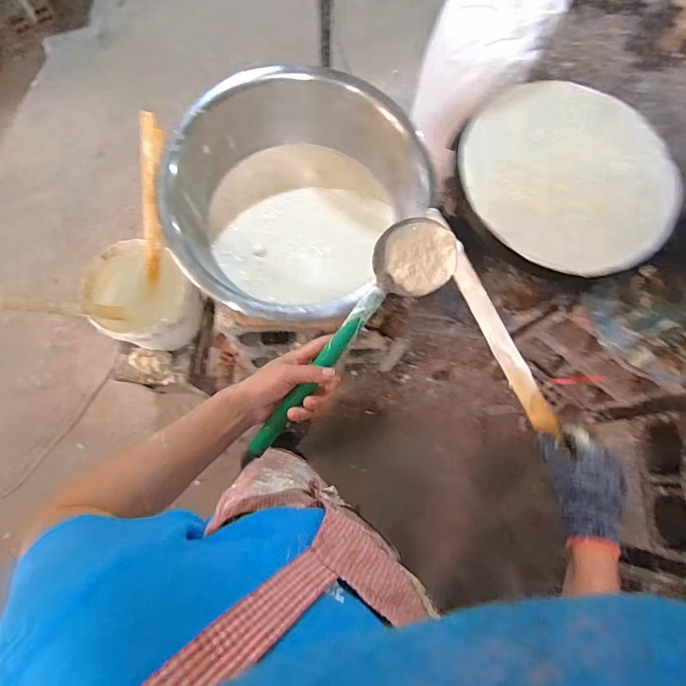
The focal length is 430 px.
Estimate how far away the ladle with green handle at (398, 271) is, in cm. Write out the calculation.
Endpoints: (242, 459), (457, 258)
True size ≈ 34.1 cm
Size in the image = √((457 − 242)² + (459 − 258)²) = 294 px
Depth = focal length × true size / size in the image = 430 × 34.1 / 294 = 49.9 cm
